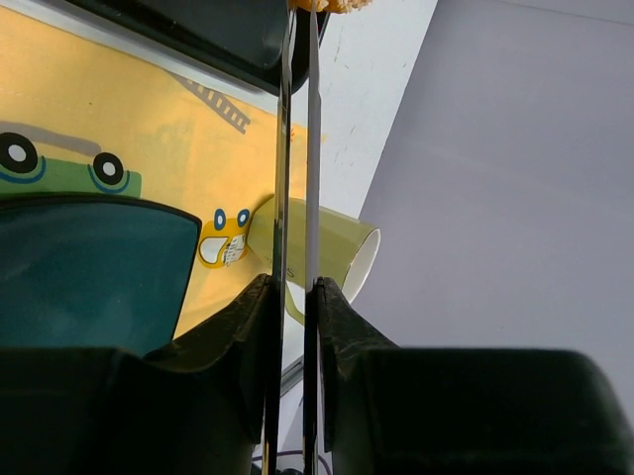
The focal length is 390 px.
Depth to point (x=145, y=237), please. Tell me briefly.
Roughly 23.6 cm from the viewpoint.
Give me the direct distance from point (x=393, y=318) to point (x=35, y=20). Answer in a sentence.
I get 68.3 cm.
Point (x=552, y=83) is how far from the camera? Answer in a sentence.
Point (x=552, y=83) sits about 59.8 cm away.
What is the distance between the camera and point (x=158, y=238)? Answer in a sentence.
I'd say 24.6 cm.
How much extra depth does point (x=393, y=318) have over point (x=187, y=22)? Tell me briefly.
Estimated 51.7 cm.
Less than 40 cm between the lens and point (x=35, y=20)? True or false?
true
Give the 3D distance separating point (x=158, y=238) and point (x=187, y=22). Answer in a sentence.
I'd say 12.9 cm.
